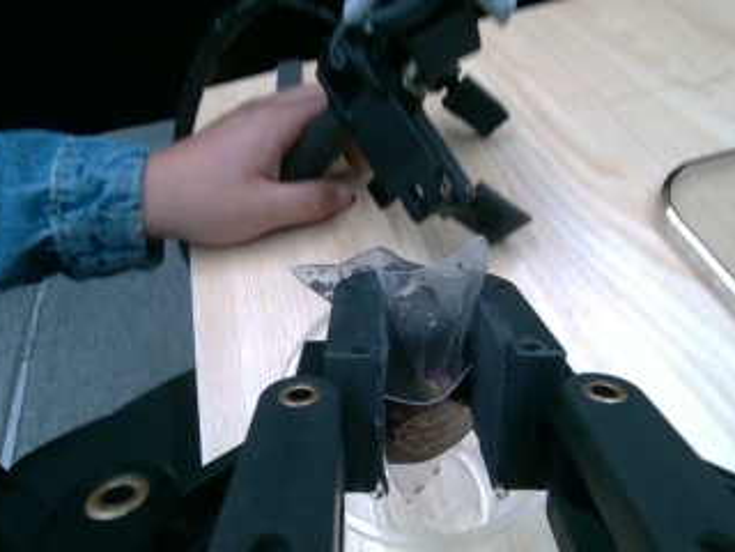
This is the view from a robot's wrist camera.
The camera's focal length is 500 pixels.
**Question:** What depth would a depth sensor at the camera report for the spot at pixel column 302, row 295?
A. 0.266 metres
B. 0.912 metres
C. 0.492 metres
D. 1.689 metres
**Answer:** A

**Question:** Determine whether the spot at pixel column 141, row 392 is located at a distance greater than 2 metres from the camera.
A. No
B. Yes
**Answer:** A

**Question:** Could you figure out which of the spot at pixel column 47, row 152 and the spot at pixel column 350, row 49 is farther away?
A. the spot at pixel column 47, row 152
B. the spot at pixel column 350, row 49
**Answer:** A

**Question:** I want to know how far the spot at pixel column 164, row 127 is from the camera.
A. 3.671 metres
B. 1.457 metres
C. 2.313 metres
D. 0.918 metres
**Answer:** B

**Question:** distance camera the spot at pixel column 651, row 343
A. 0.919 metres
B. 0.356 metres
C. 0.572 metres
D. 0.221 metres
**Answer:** D

